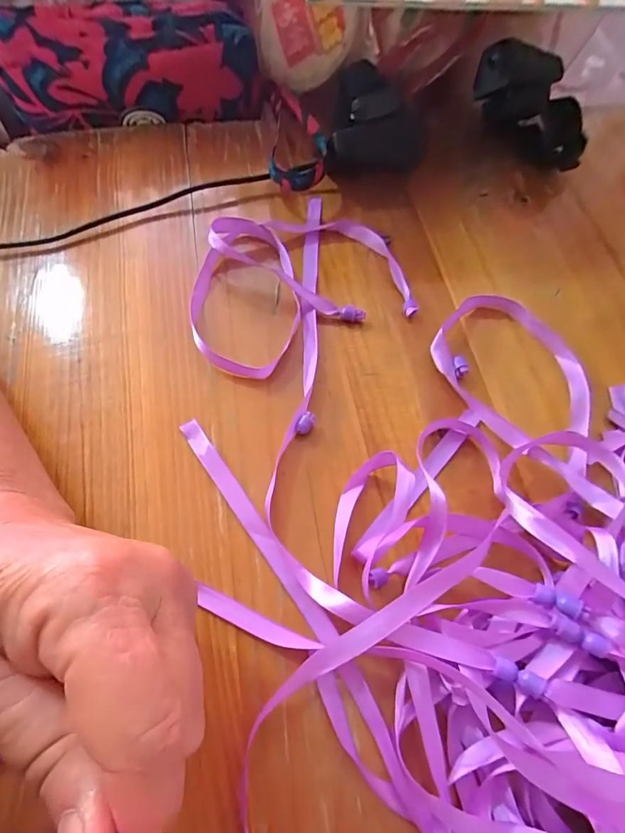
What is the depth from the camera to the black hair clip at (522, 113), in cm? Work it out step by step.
Edge pixels: (509, 37), (562, 172)
Real span across the line of sight ≈ 11.0 cm
Span in the image = sqrt((562 - 509)^2 + (172 - 37)^2) = 145 px
Focal length ≈ 430 px
Distance from the camera = focal length * real span / span in the image = 430 * 11.0 / 145 = 32.6 cm
